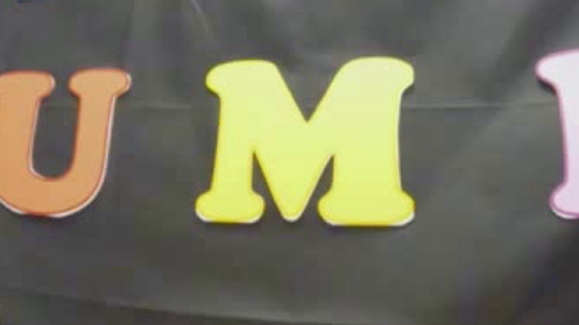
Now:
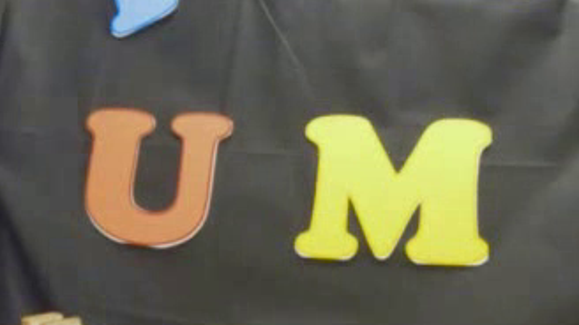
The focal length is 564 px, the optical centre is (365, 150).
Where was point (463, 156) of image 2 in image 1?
[381, 98]
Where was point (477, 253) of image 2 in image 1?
[401, 210]
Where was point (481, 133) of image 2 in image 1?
[401, 72]
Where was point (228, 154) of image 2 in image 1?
[126, 111]
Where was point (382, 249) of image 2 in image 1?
[291, 209]
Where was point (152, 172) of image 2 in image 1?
[51, 135]
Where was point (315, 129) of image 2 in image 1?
[215, 78]
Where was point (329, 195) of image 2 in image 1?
[231, 149]
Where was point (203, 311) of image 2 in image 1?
[104, 286]
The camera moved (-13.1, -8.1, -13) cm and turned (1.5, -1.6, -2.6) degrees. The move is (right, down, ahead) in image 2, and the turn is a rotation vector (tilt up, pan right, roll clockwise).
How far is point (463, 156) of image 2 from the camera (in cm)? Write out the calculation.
In image 1: (381, 98)
Lens distortion: too large to triangulate
Depth by eye ≈ 105.5 cm
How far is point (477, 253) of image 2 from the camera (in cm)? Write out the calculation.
In image 1: (401, 210)
Lens distortion: too large to triangulate
Depth by eye ≈ 100.0 cm
